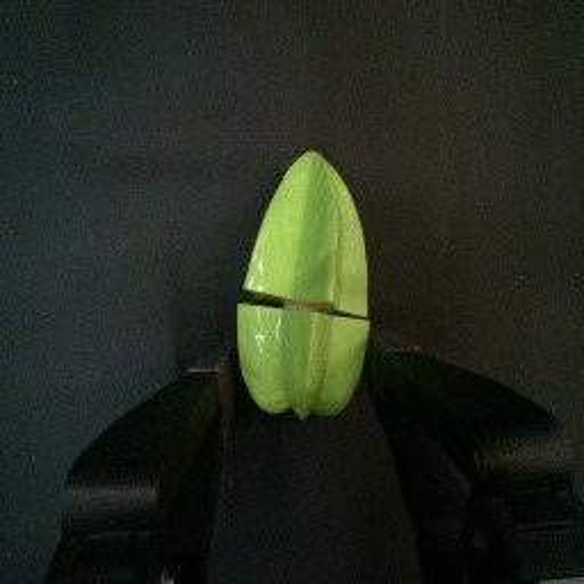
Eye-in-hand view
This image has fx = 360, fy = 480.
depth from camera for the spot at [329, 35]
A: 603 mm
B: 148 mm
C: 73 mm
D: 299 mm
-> B: 148 mm
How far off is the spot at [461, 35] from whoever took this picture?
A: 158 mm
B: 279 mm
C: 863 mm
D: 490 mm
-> A: 158 mm
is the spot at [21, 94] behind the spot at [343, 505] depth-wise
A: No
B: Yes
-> A: No
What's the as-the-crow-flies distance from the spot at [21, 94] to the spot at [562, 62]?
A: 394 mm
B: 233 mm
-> B: 233 mm
